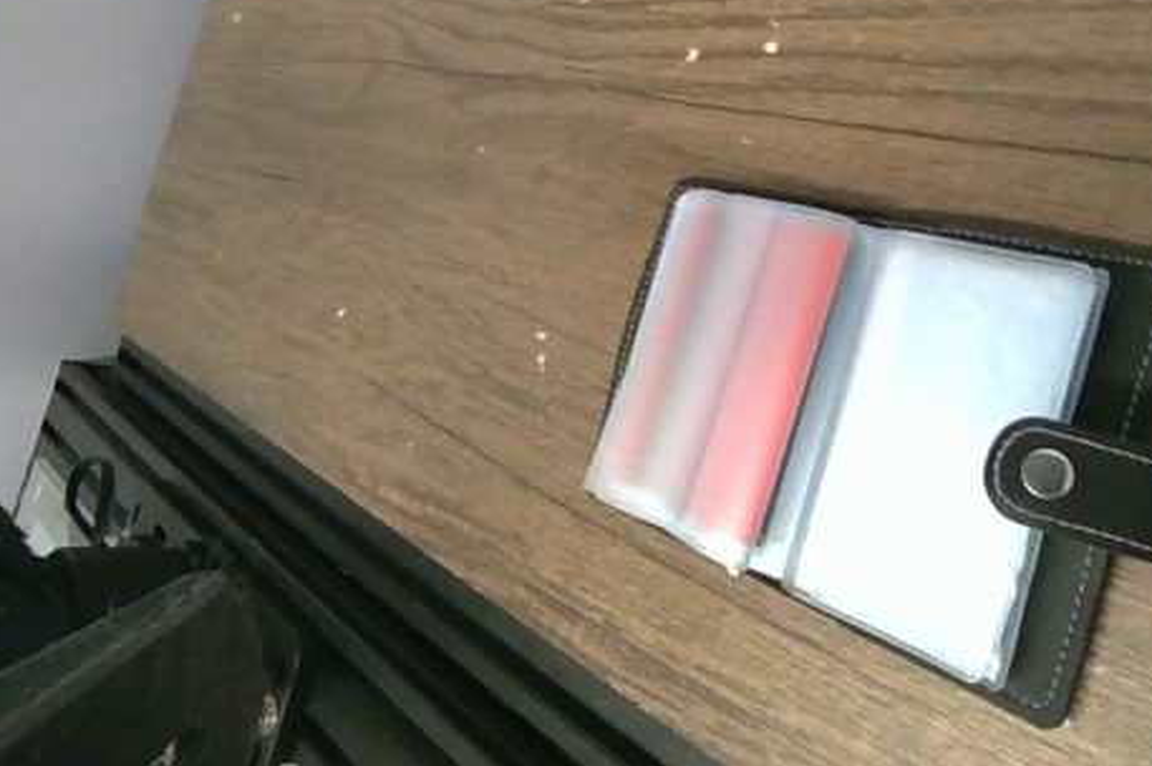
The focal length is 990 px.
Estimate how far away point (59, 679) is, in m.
0.069
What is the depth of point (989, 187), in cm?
24.8
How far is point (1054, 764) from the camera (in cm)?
20.9
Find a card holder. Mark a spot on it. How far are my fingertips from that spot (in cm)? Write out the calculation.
Where the fingertips would meet: at (717, 639), depth ≈ 9.5 cm
Card holder: at (1123, 497), depth ≈ 18.9 cm
Forward = object depth − fingertip depth = 18.9 − 9.5 = 9.4 cm
Right of the fingertips ≈ 8.0 cm
Down from the fingertips ≈ 0.7 cm
Straight-line distance = √(forward² + right² + down²) = √(9.4² + 8.0² + 0.7²) = 12.4 cm
